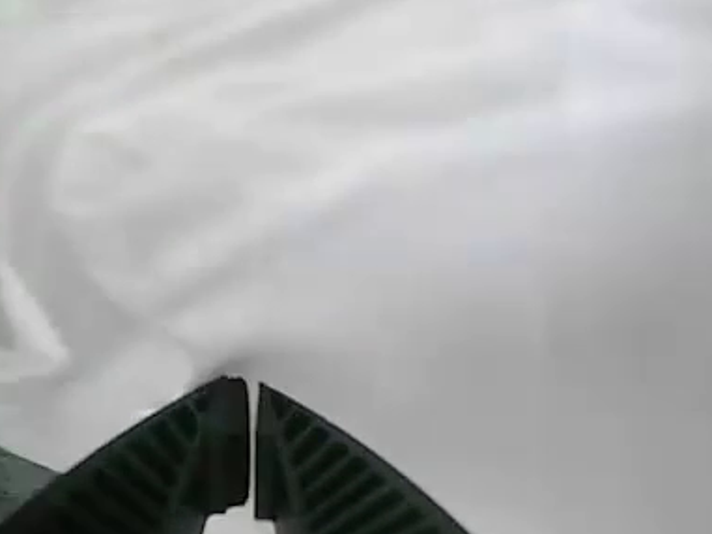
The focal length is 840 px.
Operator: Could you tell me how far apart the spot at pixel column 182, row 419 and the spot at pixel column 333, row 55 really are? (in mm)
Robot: About 60 mm.
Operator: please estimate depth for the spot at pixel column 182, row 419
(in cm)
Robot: About 11.8 cm.
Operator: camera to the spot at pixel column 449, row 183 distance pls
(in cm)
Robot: About 14.1 cm.
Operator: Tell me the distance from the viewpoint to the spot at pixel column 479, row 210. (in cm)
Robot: About 14.3 cm.
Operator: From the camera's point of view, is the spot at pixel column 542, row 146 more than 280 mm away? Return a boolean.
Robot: False
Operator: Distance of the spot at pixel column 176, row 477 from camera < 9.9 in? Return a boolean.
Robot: True
